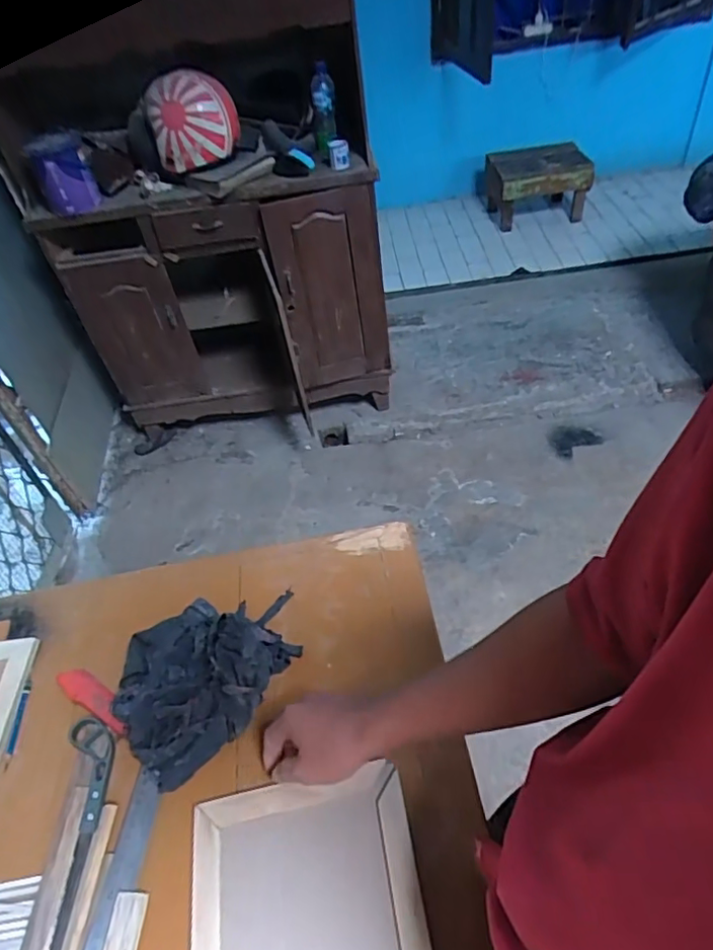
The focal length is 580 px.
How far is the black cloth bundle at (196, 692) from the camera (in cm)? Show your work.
Edges: (126, 740), (292, 593)
Physical size across the view ~ 26.2 cm
Size in pixels = sqrt((292 - 126)**2 + (740 - 593)**2) = 222 px
Depth = focal length * physical size / size in pixels = 580 * 26.2 / 222 = 68.5 cm
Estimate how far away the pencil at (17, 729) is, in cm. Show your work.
Edges: (28, 684), (6, 766)
Physical size across the view ~ 10.1 cm
Size in pixels = sqrt((28 - 6)**2 + (766 - 684)**2) = 85 px
Depth = focal length * physical size / size in pixels = 580 * 10.1 / 85 = 68.9 cm
